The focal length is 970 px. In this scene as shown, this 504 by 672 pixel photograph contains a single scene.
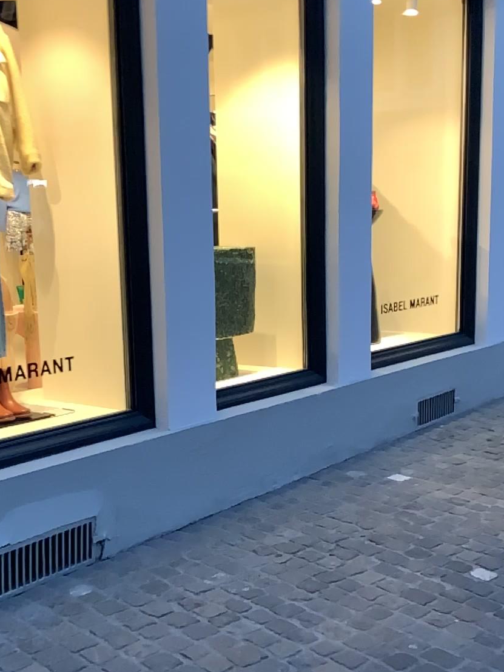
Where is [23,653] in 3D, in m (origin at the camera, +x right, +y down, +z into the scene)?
(-0.67, 0.93, 2.77)

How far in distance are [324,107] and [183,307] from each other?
144 centimetres

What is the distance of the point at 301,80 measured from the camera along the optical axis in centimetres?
475

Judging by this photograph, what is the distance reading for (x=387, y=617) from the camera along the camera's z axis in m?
3.05

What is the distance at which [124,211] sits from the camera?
152 inches

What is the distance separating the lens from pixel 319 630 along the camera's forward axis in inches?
116

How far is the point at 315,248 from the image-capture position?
4.82m

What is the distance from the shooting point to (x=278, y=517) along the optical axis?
4.02 meters

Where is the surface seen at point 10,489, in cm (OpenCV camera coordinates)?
(-82, 52, 323)

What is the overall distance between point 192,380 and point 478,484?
145cm

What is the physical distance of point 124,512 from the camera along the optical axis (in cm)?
366

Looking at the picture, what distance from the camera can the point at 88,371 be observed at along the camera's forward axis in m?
4.13

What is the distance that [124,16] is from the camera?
3.75m

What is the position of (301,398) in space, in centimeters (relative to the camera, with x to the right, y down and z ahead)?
(24, 30, 464)
